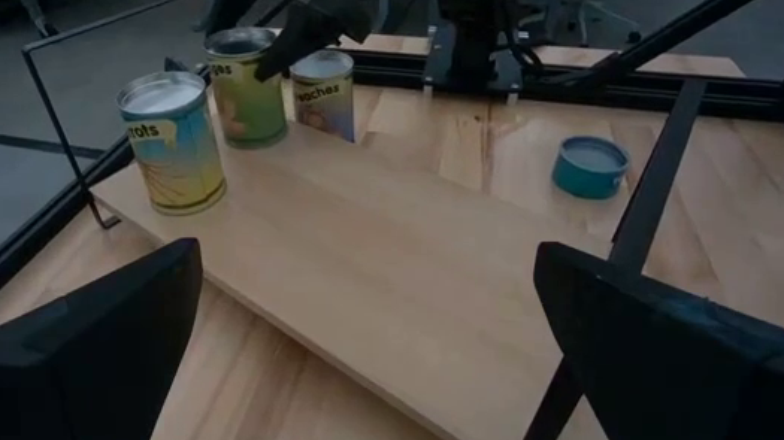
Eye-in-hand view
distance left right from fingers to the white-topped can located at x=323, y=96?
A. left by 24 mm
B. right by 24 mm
A
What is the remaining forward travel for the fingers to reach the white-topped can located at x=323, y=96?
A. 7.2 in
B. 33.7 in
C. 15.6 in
C
